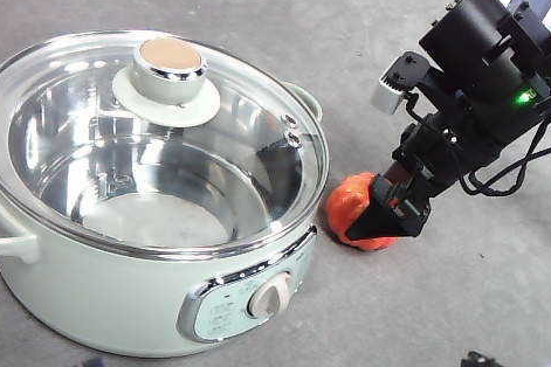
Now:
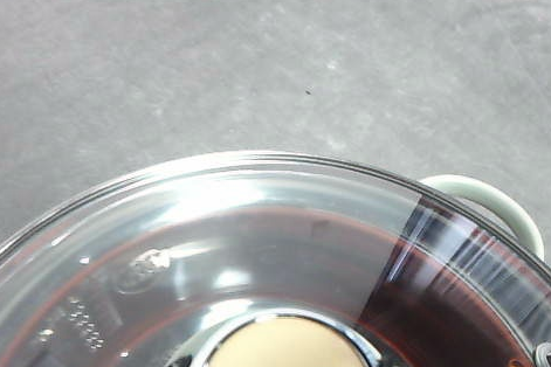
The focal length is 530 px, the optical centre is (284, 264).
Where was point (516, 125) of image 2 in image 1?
[369, 125]
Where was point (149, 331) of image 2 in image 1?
hidden
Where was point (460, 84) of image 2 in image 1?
[340, 98]
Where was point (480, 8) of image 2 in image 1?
[366, 65]
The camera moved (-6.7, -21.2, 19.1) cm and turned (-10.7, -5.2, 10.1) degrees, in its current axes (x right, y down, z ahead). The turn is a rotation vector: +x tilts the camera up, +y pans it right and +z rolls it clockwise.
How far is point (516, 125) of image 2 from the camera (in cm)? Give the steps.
Same point in image 1: (369, 125)
Lens distortion: small
With the camera's turn undone = (369, 125) rotated by (10.7, 5.2, -10.1) degrees = (390, -10)
Parallax in y = -10 - 125 = -135 px
Pixels from centre = -10 - 264 = -274 px
Depth = (focal length × move down - pixels from centre × move ahead) / parallax = (530 × (-21.2) - (-274) × 19.1) / (-135) = (-11236 - (-5233.4)) / (-135) = -6002.6 / (-135) = 44.5 cm
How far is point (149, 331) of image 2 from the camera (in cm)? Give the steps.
Same point in image 1: hidden, so can't triangulate
Depth ≈ 20.4 cm
